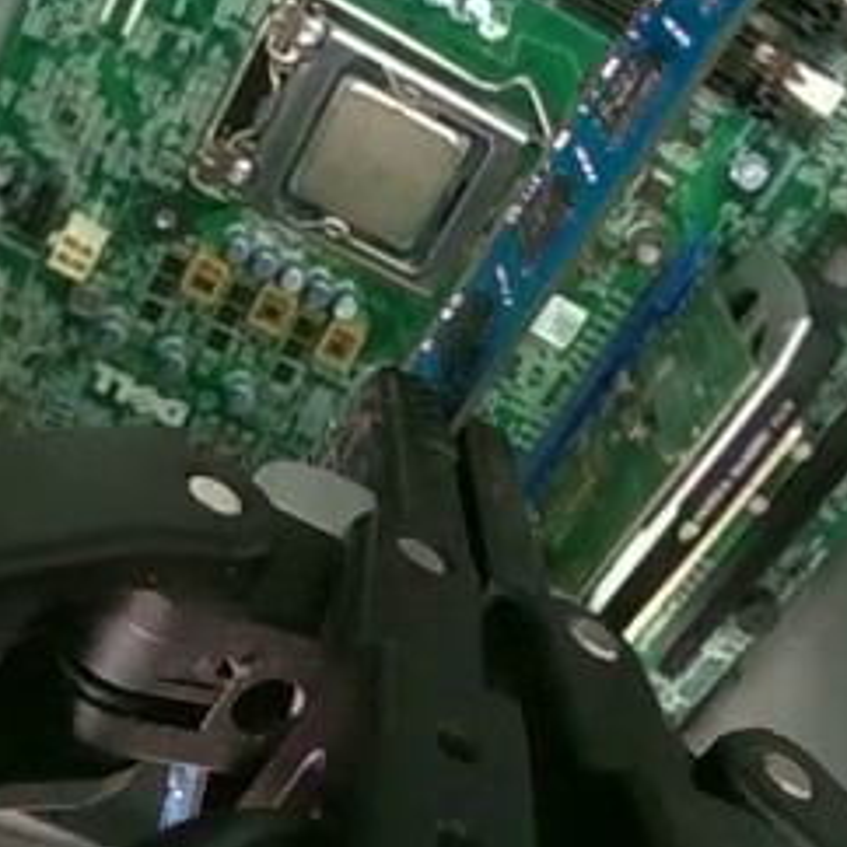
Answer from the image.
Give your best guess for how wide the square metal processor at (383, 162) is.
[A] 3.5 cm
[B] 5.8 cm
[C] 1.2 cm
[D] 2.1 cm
[A]
